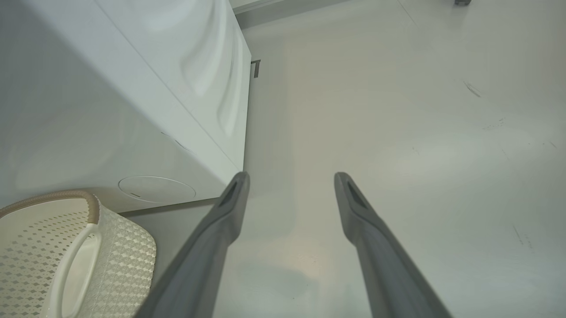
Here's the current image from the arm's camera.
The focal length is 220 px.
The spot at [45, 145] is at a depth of 25.0 cm.
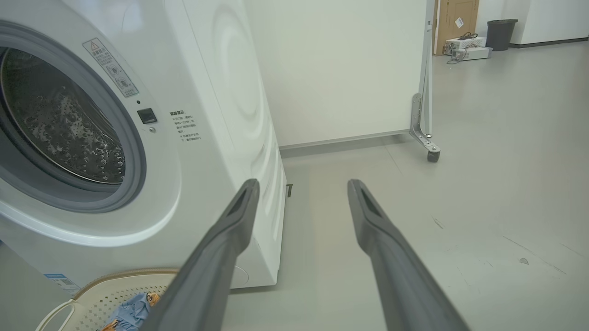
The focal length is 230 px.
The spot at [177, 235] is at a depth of 46.7 cm.
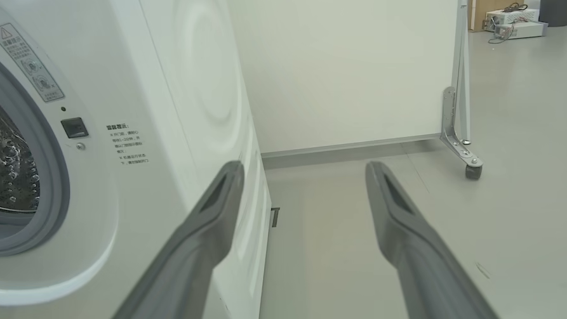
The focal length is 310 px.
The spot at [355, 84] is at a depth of 99.0 cm.
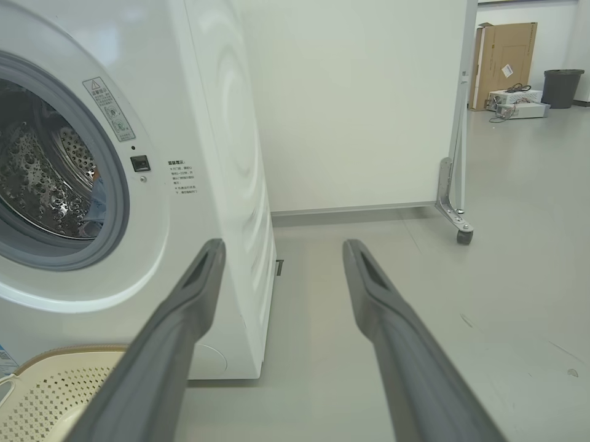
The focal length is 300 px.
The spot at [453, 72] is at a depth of 99.9 cm.
